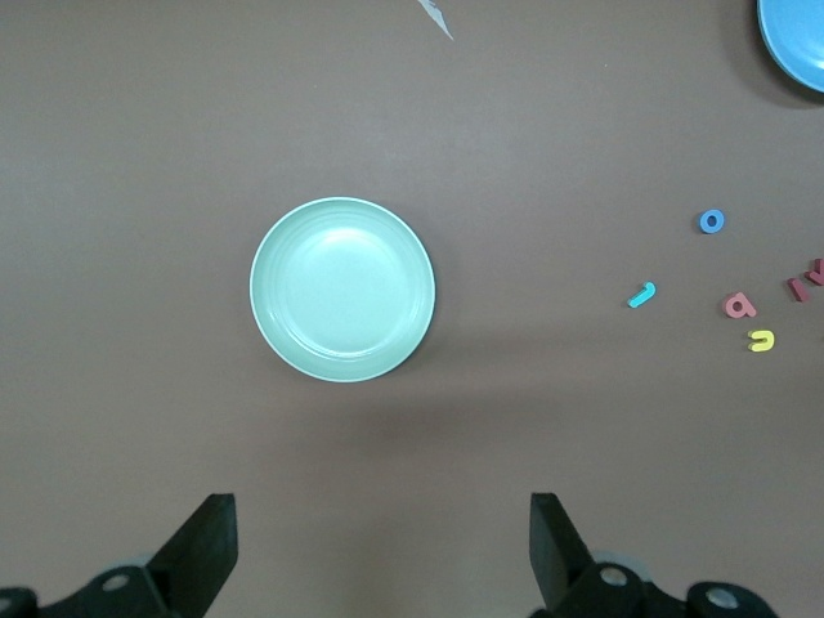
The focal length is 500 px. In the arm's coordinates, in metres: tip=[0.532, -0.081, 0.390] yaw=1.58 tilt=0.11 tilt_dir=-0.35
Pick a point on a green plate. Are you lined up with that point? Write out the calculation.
Green plate: at (341, 287)
Spot straight below the gripper: (419, 304)
Offset right in the image ≈ -0.085 m
Offset up in the image ≈ 0.019 m
Image right, in the arm's axes = (cos(yaw), sin(yaw)) = (cos(1.58), sin(1.58)) = (-0.009, 1.000)
Image up, in the arm's axes = (-sin(yaw), cos(yaw)) = (-1.000, -0.009)
Move = offset right · image right + offset up · image up = -0.085 · (-0.009, 1.000) + 0.019 · (-1.000, -0.009) = (-0.018, -0.085) m
Target = tip + move = (0.532, -0.081) + (-0.018, -0.085) = (0.514, -0.166) m
Distance to move = √((-0.018)² + (-0.085)²) = 0.087 m
Lined up (within 0.02 m)? 0.087 ≥ 0.02, so no
